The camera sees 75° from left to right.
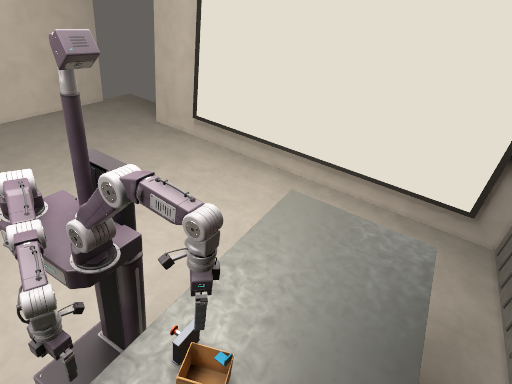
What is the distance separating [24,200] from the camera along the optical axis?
39.75 inches

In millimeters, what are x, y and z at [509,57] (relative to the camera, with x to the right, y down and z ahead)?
(1976, -1049, 2585)

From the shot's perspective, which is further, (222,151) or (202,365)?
(222,151)

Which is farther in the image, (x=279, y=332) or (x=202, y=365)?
(x=279, y=332)

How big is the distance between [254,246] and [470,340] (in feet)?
6.083

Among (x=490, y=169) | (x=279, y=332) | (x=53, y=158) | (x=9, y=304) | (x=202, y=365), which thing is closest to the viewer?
(x=202, y=365)

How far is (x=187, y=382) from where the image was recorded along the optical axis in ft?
3.060

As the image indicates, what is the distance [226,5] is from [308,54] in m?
1.070

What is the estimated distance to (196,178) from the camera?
12.151 ft

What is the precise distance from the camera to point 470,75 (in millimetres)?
2753

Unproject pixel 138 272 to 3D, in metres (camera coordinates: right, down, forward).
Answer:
(-0.497, 0.340, 1.402)

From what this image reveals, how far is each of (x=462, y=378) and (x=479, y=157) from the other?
1.854m

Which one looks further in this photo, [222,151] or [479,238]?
[222,151]

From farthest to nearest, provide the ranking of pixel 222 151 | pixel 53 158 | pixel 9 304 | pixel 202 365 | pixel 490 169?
pixel 222 151, pixel 53 158, pixel 490 169, pixel 9 304, pixel 202 365

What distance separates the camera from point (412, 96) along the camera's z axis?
302.8 centimetres

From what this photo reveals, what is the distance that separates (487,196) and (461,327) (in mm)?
1371

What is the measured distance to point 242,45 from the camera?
3.654 m

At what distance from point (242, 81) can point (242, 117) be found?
422mm

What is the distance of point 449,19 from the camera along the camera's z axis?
105.25 inches

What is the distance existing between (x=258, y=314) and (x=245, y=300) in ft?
0.268

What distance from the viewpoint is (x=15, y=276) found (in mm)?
2278

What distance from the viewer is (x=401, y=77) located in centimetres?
301.0

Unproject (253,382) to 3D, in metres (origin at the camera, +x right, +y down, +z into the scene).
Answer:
(-0.008, 0.620, 1.079)
